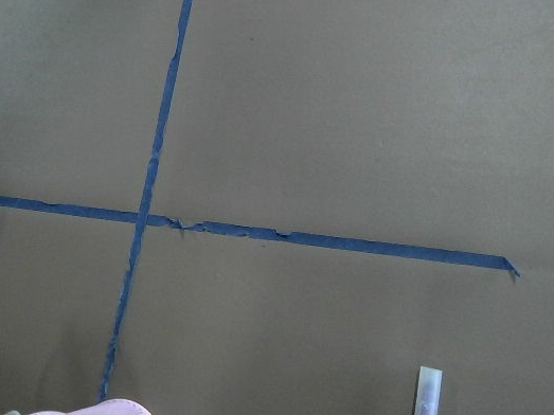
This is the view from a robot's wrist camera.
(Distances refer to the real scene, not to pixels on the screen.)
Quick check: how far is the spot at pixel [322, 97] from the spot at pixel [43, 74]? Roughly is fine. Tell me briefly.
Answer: Just about 295 mm.
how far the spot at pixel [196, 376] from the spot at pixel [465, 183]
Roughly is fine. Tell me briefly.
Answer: My estimate is 271 mm.
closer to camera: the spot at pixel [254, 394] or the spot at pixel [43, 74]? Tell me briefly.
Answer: The spot at pixel [254, 394] is closer to the camera.
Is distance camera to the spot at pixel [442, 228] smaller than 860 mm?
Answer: yes
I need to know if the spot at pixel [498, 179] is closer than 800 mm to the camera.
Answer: yes
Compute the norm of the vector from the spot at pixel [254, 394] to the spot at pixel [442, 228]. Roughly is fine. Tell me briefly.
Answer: Best guess: 200 mm.
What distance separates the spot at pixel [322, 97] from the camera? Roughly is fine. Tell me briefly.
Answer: 442 mm from the camera.
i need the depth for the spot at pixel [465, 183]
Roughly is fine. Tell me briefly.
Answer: Maybe 400 mm.
